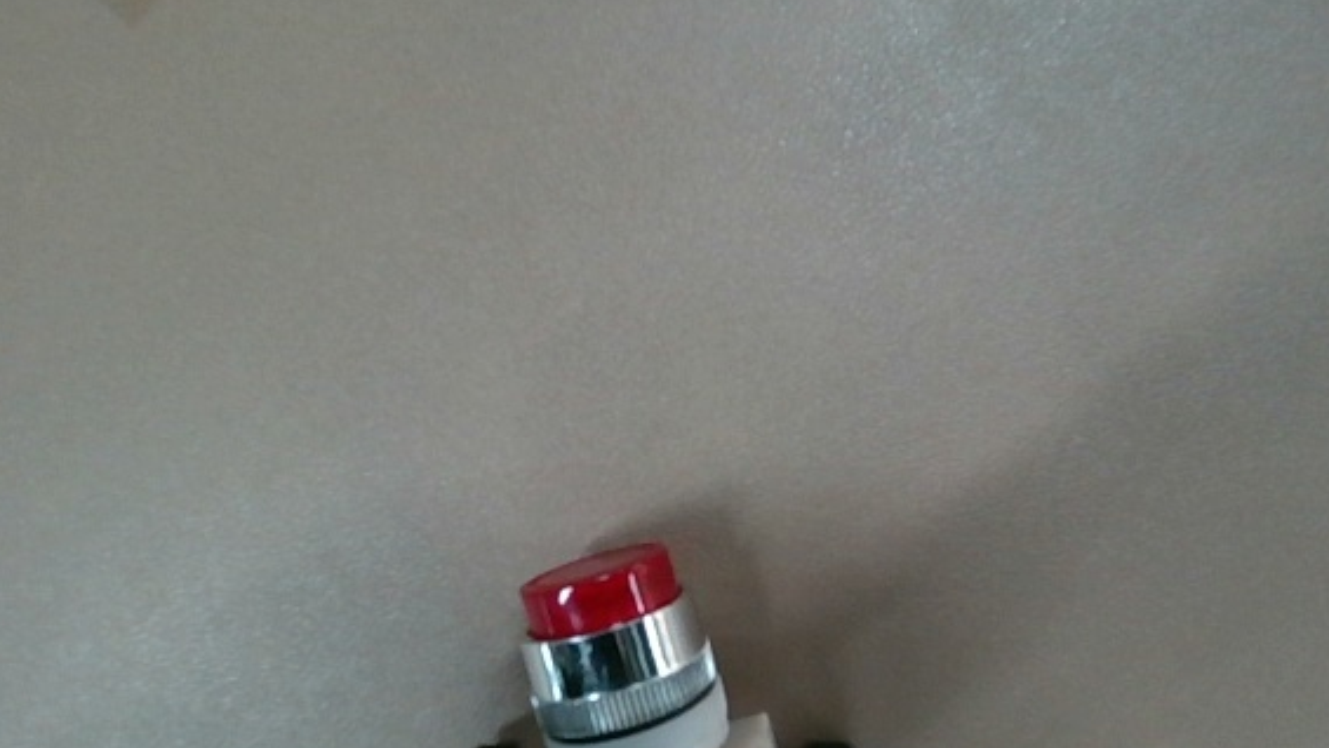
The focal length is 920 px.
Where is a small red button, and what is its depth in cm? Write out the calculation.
Location: (600, 591)
Edges: (527, 616), (672, 568)
Span in the image = sqrt((672 - 527)^2 + (616 - 568)^2) = 153 px
Real span ≈ 2.2 cm
Depth = focal length * real span / span in the image = 920 * 2.2 / 153 = 13.2 cm
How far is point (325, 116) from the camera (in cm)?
14.4
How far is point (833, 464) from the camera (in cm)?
14.5
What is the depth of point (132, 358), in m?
0.150
